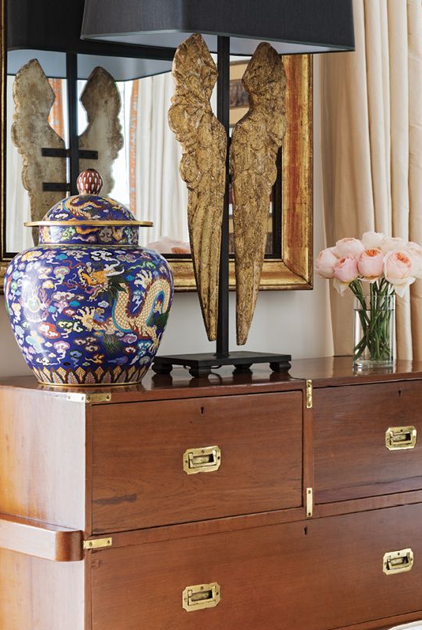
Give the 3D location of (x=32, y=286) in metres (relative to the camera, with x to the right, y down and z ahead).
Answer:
(-0.32, -0.05, 2.01)

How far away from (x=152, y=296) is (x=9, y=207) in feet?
1.64

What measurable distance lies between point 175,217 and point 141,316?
0.62 metres

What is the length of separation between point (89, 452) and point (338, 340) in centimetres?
113

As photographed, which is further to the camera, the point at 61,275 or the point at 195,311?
the point at 195,311

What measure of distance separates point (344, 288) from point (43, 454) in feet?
2.91

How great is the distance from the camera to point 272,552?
2.16 metres

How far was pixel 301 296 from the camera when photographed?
2891 mm

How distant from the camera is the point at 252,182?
2373 millimetres

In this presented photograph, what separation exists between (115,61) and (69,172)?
28 centimetres

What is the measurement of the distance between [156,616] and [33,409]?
1.39ft

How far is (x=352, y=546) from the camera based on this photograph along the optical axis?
2285 mm

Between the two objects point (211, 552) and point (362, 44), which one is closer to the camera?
point (211, 552)

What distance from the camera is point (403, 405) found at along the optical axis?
2.38m

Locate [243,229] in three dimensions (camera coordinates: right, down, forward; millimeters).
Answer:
(69, -183, 2399)

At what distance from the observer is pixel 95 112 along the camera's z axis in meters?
2.46

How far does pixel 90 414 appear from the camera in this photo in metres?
1.90

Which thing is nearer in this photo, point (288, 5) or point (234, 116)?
point (288, 5)

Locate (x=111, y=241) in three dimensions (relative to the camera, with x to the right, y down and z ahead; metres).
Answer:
(-0.18, -0.14, 2.07)

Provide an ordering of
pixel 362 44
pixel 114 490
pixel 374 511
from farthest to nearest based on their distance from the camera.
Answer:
pixel 362 44 → pixel 374 511 → pixel 114 490

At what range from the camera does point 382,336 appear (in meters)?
2.52

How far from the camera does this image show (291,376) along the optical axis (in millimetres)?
2277

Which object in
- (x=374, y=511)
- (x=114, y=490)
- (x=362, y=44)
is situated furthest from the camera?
(x=362, y=44)
